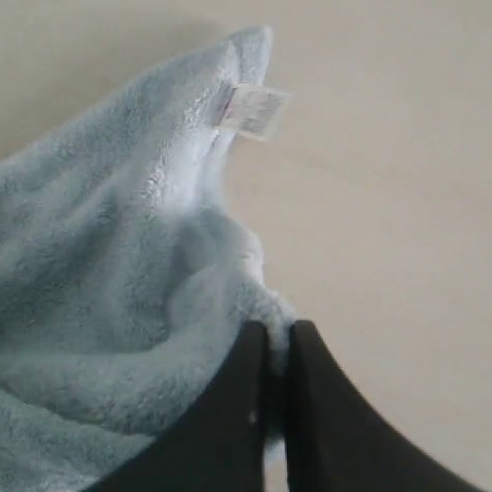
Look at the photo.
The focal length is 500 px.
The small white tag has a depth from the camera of 33.3 centimetres.
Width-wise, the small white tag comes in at 3.4 centimetres.
